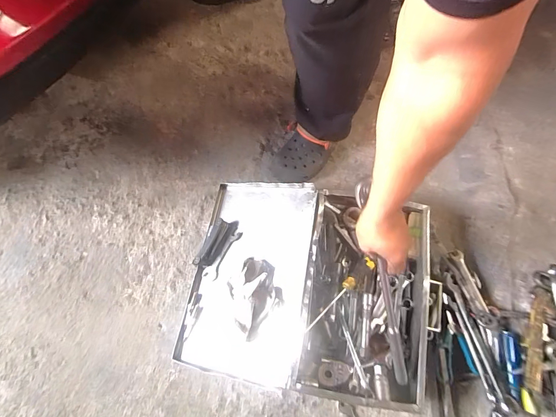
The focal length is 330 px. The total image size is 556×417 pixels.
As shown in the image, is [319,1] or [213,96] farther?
[213,96]

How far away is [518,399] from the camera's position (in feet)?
2.10

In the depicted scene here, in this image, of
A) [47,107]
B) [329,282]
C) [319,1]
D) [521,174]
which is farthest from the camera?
[47,107]

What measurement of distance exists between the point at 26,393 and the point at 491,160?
1173 millimetres

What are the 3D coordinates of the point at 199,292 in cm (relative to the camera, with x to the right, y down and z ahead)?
(-17.1, 18.3, 72.3)

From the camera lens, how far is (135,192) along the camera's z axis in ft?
2.75

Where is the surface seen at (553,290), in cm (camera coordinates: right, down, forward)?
(56.4, 16.7, 67.7)

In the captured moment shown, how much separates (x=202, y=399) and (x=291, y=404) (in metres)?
0.19

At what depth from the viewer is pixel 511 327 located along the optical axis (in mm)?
696

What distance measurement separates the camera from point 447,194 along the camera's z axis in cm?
82.5

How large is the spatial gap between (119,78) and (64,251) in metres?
0.50

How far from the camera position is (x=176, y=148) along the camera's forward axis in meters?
0.87

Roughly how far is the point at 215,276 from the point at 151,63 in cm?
65.3

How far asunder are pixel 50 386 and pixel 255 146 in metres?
0.71

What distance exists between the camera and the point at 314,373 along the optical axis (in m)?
0.67

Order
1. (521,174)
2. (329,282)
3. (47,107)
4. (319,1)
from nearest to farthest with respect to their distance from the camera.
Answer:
1. (319,1)
2. (329,282)
3. (521,174)
4. (47,107)

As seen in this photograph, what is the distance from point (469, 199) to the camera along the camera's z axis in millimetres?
803

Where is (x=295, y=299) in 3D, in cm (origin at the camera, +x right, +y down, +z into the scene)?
(3.5, 17.9, 65.1)

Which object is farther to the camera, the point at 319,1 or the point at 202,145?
the point at 202,145

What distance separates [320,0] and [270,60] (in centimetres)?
60.3

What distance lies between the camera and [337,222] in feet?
2.46

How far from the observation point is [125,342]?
2.382 feet

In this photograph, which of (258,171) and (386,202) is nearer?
(386,202)
